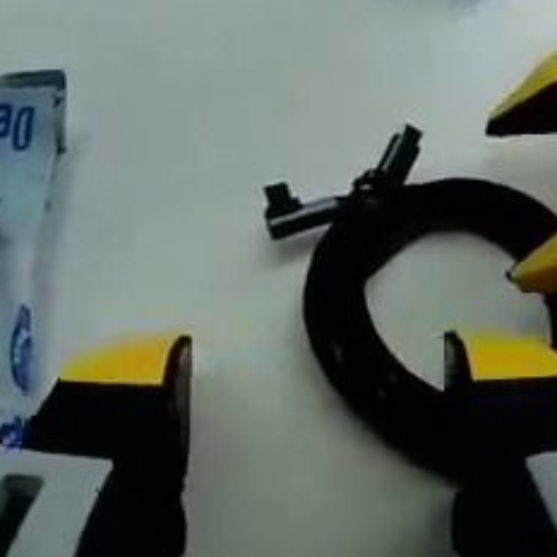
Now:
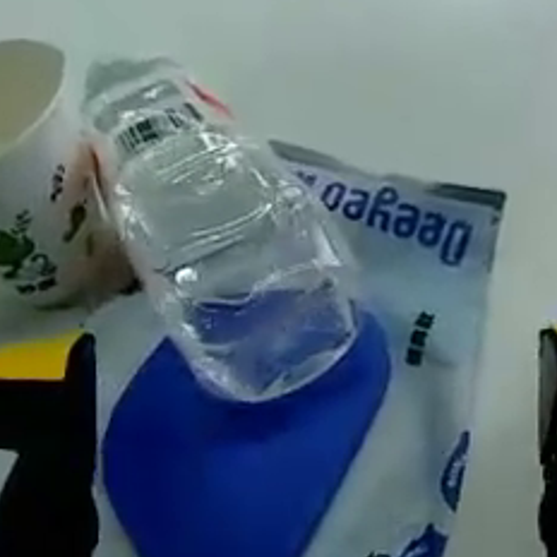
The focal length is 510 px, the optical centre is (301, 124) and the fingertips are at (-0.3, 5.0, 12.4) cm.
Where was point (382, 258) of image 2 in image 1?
out of view
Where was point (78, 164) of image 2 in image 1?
out of view
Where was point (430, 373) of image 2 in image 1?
[1, 253]
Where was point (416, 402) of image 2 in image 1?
out of view
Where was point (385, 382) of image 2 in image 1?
out of view
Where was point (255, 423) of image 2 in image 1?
out of view
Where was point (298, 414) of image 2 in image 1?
out of view
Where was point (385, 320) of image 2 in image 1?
out of view
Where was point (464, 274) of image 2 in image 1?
[32, 156]
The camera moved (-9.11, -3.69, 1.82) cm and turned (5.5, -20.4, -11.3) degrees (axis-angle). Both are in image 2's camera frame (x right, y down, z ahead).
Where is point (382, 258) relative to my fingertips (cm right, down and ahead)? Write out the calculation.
Same point in image 1: out of view, so can't triangulate
Depth ≈ 17.4 cm
Right of the camera ≈ 2.9 cm
Down from the camera ≈ 4.7 cm
From the fingertips = (right, down, depth) − fingertips = (2.9, 4.7, 17.4) − (-0.3, 5.0, 12.4) = (3.2, -0.3, 5.0) cm
Would closing now pinch that exact spot? no
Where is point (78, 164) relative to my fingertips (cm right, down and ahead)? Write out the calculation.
Same point in image 1: out of view, so can't triangulate
Depth ≈ 15.3 cm
Right of the camera ≈ -7.2 cm
Down from the camera ≈ 1.3 cm
From the fingertips = (right, down, depth) − fingertips = (-7.2, 1.3, 15.3) − (-0.3, 5.0, 12.4) = (-6.9, -3.7, 2.9) cm
Would closing now pinch that exact spot? no
